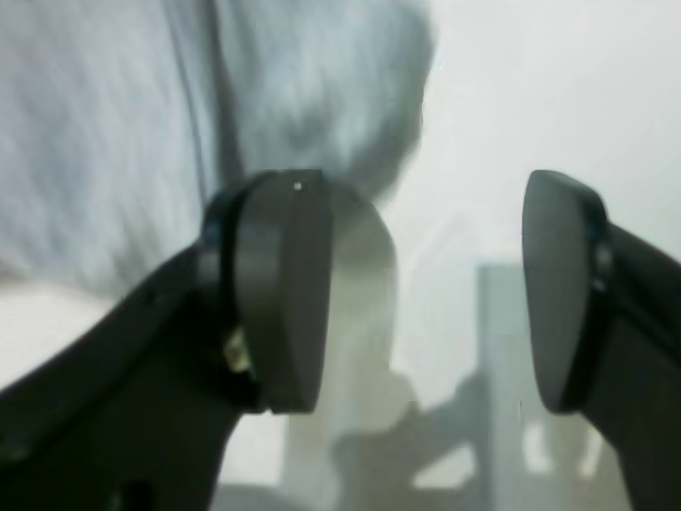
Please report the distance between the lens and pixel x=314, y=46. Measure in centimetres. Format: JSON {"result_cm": 16.7}
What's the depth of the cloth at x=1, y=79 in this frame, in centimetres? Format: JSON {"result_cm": 17.8}
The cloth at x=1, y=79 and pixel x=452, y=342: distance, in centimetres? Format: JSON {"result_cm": 14.8}
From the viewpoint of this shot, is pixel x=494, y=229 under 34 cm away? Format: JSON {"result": true}
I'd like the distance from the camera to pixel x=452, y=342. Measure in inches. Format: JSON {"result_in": 6.9}
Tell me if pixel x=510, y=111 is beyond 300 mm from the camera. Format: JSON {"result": false}
